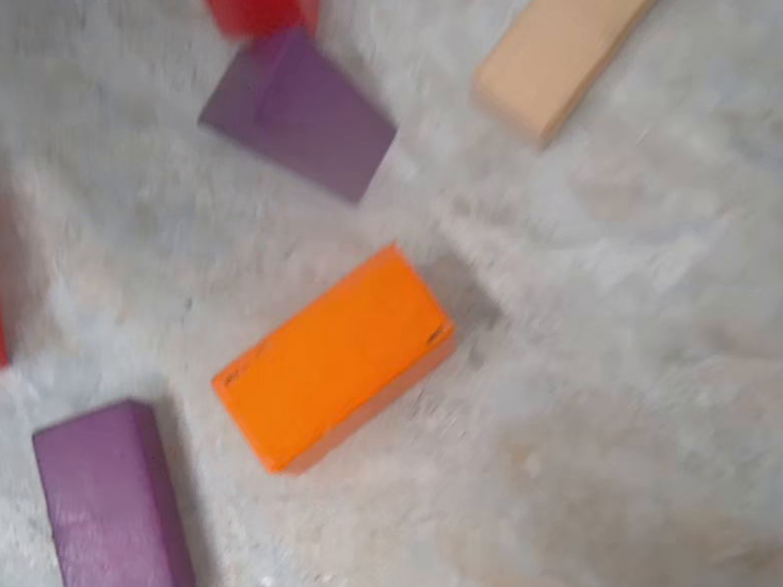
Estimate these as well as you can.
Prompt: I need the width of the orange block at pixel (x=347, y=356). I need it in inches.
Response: Looks like 1.2 inches.

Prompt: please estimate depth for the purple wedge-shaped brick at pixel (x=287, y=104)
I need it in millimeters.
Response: 192 millimeters from the camera.

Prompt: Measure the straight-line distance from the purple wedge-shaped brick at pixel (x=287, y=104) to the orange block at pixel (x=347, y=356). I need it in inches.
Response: approx 2.8 inches

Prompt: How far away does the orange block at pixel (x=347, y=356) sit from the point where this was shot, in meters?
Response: Around 0.175 meters.

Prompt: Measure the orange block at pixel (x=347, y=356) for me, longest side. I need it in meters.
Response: Approximately 0.058 meters.

